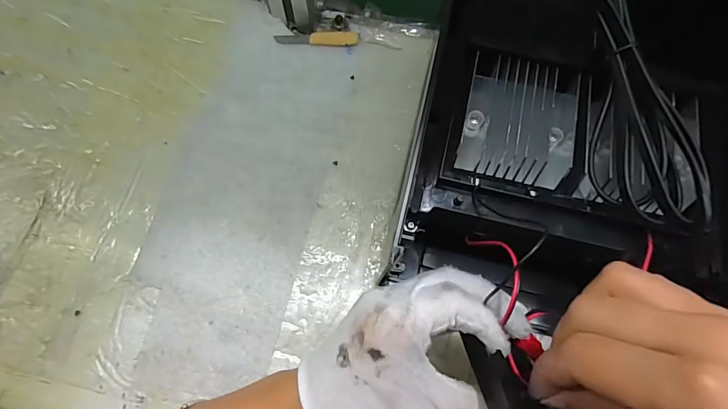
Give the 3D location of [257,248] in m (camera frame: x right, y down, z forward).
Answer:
(-0.090, 0.037, 0.332)

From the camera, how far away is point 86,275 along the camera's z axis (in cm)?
32.4

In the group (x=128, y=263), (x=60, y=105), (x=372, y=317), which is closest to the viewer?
(x=372, y=317)

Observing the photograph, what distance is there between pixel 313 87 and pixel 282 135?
5.7 cm

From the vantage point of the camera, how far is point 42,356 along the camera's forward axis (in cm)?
30.3

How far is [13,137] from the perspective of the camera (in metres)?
0.37

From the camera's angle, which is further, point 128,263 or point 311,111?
point 311,111

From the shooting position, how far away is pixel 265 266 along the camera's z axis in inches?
12.90

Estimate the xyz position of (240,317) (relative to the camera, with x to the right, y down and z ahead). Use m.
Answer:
(-0.099, 0.090, 0.316)

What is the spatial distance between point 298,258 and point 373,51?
215 mm

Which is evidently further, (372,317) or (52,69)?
(52,69)

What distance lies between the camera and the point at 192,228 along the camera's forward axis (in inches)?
13.27

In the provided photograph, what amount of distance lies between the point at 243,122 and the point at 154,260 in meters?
0.14

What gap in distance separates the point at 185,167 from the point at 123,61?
0.450ft

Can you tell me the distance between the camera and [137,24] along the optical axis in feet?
1.31

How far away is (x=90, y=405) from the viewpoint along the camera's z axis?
291mm

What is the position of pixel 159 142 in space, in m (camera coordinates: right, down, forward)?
(-0.189, -0.057, 0.364)

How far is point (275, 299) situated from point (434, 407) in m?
0.17

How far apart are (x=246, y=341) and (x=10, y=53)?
1.252 feet

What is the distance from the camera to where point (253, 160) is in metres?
0.36

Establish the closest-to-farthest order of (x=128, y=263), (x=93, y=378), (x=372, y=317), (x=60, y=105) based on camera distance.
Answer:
(x=372, y=317) → (x=93, y=378) → (x=128, y=263) → (x=60, y=105)

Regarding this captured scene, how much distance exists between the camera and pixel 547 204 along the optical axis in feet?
0.80

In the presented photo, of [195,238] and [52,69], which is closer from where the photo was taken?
[195,238]
